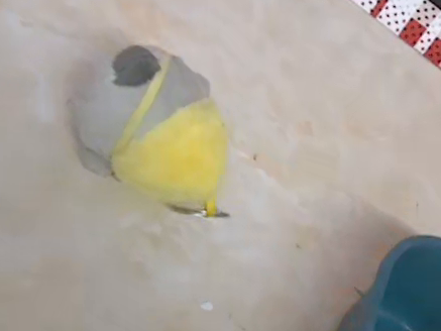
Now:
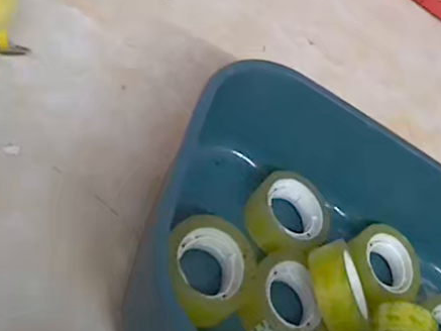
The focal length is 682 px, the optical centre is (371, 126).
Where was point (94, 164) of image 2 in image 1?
[271, 322]
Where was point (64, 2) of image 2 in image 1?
[251, 163]
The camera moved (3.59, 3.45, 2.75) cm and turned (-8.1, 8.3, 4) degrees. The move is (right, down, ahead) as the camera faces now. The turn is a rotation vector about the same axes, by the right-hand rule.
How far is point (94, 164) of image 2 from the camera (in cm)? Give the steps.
In image 1: (271, 322)
Lens distortion: small, but non-square pixels can throw off triangulation
Depth by eye ~ 33.7 cm
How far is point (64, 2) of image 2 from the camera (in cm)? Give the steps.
In image 1: (251, 163)
Lens distortion: small, but non-square pixels can throw off triangulation
Depth by eye ~ 37.7 cm
